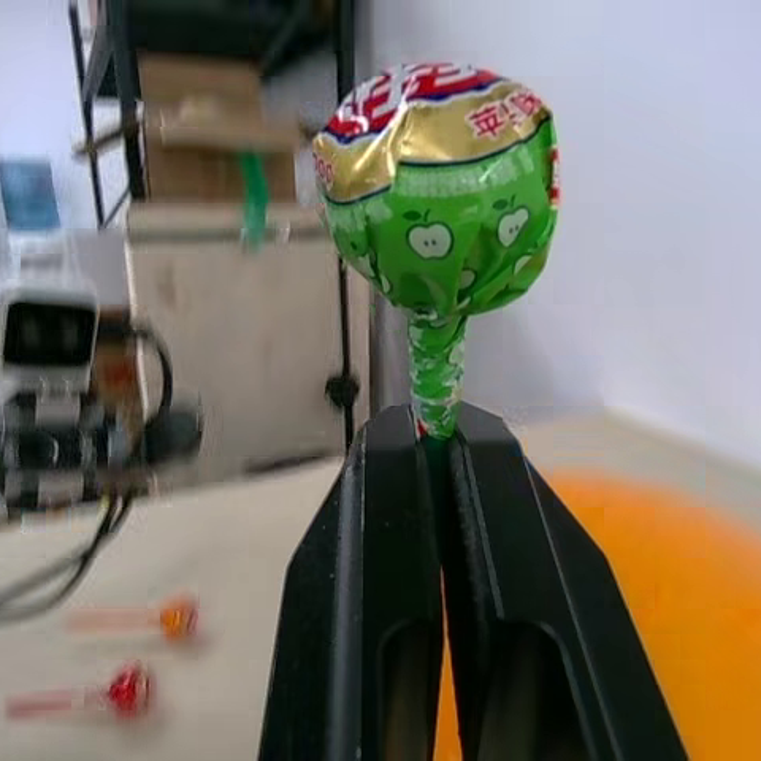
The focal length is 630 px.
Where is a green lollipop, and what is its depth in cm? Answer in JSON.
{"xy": [438, 154], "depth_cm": 6.8}
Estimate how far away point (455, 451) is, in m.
0.079
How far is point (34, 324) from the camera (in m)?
0.261
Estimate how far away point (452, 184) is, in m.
0.068
